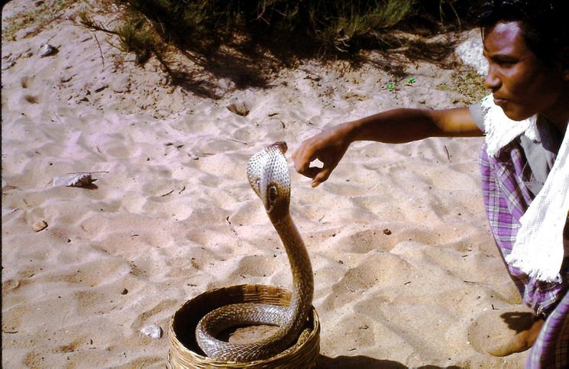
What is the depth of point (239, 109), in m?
5.227
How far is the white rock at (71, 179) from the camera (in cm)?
386.1
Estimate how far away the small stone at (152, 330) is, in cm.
262.7
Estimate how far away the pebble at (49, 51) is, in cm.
590.2
